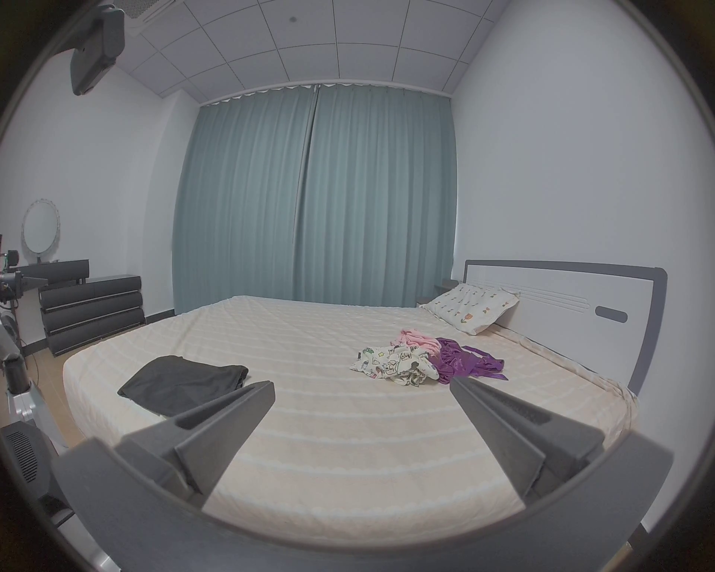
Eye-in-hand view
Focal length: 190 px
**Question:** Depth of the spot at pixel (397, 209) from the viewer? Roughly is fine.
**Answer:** 1.8 metres

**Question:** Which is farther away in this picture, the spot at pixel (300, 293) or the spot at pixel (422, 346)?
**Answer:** The spot at pixel (300, 293)

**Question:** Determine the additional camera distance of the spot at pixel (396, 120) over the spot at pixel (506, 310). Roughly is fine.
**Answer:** 0.7 metres

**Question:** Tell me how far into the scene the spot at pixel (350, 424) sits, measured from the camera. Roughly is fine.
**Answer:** 0.4 metres

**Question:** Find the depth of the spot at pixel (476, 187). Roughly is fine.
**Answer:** 1.4 metres

